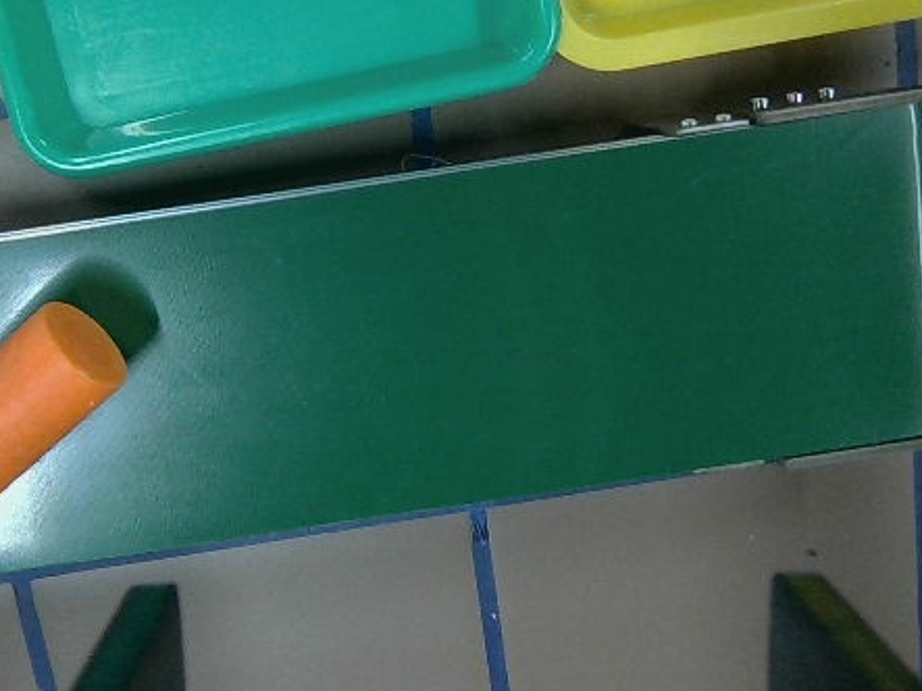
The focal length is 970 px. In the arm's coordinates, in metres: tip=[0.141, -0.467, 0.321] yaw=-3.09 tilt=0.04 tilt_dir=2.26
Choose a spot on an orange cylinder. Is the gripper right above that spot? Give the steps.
Orange cylinder: at (57, 367)
Where the gripper would land: (414, 303)
Gap right in the image ≈ -0.142 m
Gap up in the image ≈ -0.016 m
Image right, in the arm's axes = (cos(yaw), sin(yaw)) = (cos(-3.09), sin(-3.09)) = (-0.999, -0.052)
Image up, in the arm's axes = (-sin(yaw), cos(yaw)) = (0.052, -0.999)
Move = gap right · image right + gap up · image up = -0.142 · (-0.999, -0.052) + (-0.016) · (0.052, -0.999) = (0.141, 0.023) m
New position = tip + move = (0.141, -0.467) + (0.141, 0.023) = (0.282, -0.444) m
Length of the move = √(0.141² + 0.023²) = 0.143 m
Lined up (within 0.02 m)? 0.143 ≥ 0.02, so no
